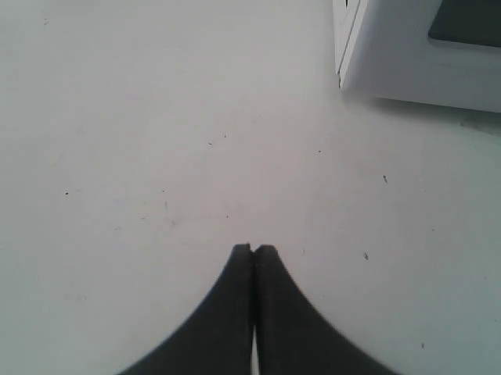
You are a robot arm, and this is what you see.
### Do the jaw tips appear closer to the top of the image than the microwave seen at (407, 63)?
No.

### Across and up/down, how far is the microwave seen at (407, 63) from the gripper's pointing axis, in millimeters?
To center the microwave seen at (407, 63) on the tool axis, the gripper moves 123mm to the right and 43mm up.

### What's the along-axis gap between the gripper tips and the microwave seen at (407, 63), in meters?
0.214m more.

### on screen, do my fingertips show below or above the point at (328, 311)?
In the picture, the fingertips are above the point at (328, 311).

